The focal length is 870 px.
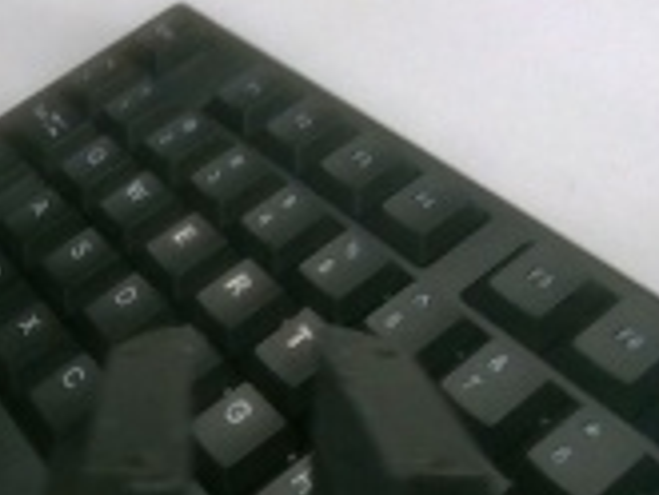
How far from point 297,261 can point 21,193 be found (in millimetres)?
71

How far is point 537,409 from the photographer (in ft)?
0.495

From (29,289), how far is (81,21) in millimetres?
131

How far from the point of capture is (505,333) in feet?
0.543

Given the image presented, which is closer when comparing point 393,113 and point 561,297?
point 561,297

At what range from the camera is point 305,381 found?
0.157 metres

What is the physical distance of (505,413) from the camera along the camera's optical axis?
0.490 ft

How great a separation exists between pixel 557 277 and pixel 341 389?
8.9cm

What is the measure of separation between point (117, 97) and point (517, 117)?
0.100m

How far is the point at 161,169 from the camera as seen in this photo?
20.2 centimetres

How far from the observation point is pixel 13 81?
0.262 meters

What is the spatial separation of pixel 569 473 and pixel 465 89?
12.6 cm

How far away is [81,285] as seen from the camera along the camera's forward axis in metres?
0.179

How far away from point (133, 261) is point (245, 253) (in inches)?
0.97

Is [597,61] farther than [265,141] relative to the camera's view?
Yes

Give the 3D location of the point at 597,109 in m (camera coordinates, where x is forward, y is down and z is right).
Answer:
(0.233, -0.033, 0.064)

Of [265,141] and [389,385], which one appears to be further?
[265,141]

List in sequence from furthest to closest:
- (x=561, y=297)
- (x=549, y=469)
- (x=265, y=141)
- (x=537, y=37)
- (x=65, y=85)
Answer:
(x=537, y=37)
(x=65, y=85)
(x=265, y=141)
(x=561, y=297)
(x=549, y=469)

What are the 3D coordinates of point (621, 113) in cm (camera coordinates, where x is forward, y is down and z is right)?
(23.1, -3.2, 6.9)

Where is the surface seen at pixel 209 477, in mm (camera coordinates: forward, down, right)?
(149, 40, -21)

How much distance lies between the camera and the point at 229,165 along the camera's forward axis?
196mm

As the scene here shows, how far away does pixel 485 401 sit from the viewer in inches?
5.95

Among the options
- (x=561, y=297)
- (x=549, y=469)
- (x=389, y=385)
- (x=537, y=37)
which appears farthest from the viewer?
(x=537, y=37)
